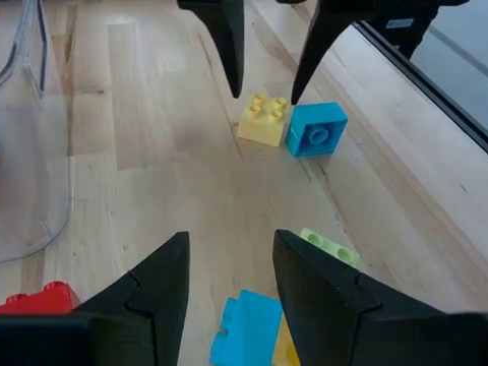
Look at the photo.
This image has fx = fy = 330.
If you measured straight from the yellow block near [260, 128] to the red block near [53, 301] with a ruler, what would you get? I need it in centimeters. around 17.0 centimeters
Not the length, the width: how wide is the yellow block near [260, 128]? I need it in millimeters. around 31 millimeters
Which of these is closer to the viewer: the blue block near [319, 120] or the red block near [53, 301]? the red block
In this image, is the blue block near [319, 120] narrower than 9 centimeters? yes
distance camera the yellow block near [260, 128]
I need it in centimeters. around 23.8 centimeters
